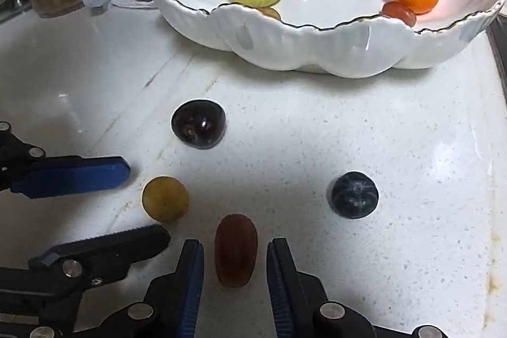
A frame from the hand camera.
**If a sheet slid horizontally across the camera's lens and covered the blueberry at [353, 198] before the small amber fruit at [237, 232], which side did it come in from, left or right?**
right

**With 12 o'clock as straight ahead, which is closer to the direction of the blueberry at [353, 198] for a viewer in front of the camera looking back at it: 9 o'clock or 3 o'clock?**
9 o'clock

